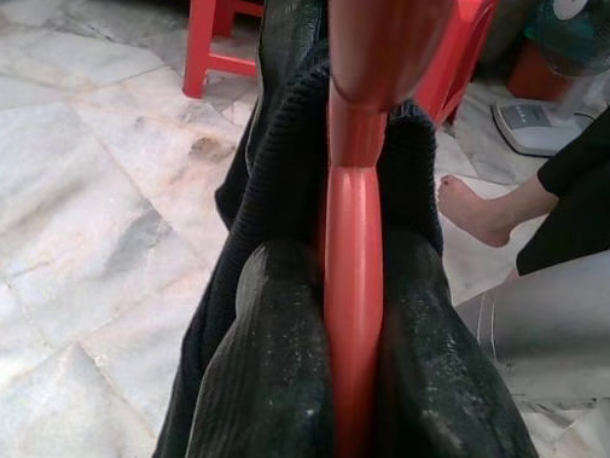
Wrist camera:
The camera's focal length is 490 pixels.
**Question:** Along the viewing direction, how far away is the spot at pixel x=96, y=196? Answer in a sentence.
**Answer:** From where the picture was taken, the spot at pixel x=96, y=196 is about 1047 millimetres away.

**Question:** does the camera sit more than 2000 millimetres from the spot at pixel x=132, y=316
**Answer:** no

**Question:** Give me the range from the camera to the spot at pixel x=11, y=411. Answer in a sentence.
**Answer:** Relative to the camera, the spot at pixel x=11, y=411 sits at a depth of 757 millimetres.

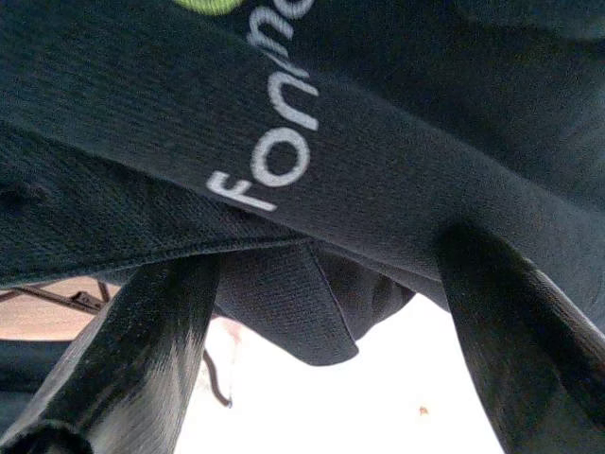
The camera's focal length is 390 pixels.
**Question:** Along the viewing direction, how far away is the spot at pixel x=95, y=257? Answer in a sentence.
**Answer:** From where the picture was taken, the spot at pixel x=95, y=257 is about 64 millimetres away.

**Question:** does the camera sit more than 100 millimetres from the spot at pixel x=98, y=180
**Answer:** no

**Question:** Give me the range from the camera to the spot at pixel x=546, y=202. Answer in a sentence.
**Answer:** Relative to the camera, the spot at pixel x=546, y=202 sits at a depth of 116 millimetres.

